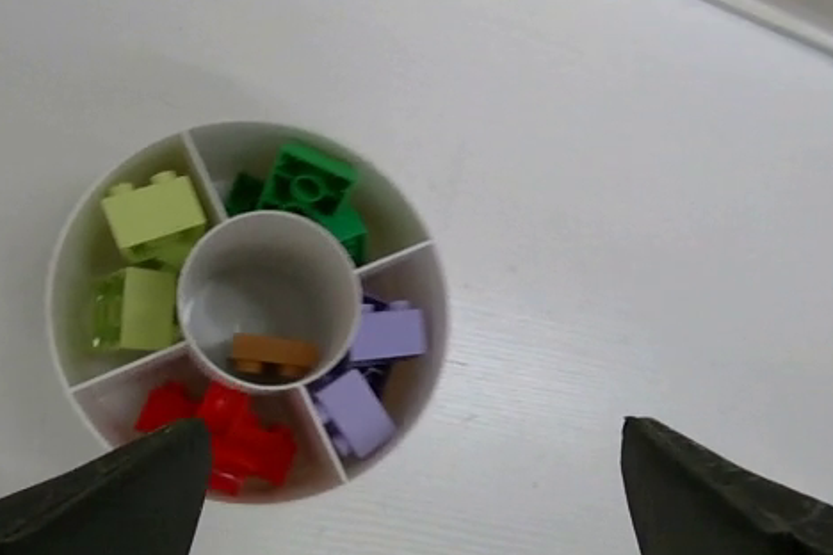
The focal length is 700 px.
Question: Suppose the round white divided cup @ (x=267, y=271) gets towed away from the green lego @ (x=134, y=301). Which side of the round white divided cup is at the front, left or right?
(a) left (b) right
Answer: b

Question: If one person said the green lego @ (x=134, y=301) is left of the round white divided cup and another said the round white divided cup is left of the green lego @ (x=134, y=301), which claim would be wrong, the second claim or the first claim?
(a) the second claim (b) the first claim
Answer: a

